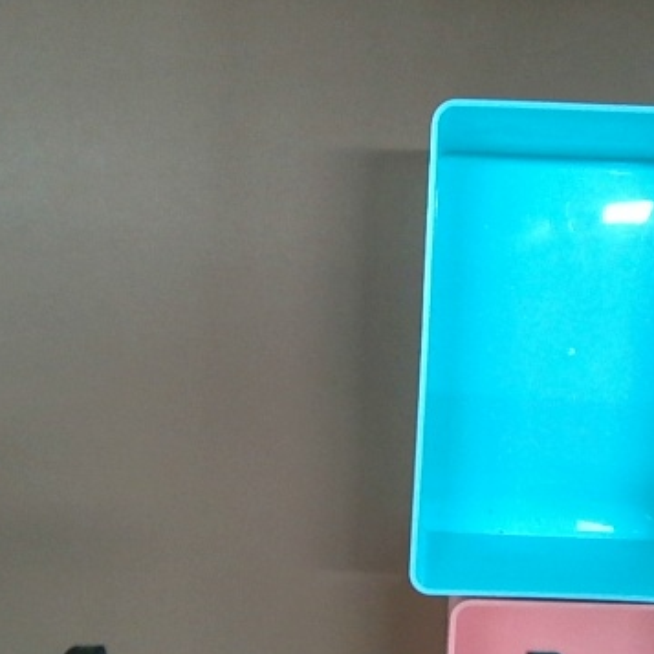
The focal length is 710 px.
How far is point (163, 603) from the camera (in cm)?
59.6
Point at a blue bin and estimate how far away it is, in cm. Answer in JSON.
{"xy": [618, 250], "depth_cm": 54.4}
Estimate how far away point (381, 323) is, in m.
0.556
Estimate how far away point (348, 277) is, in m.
0.552
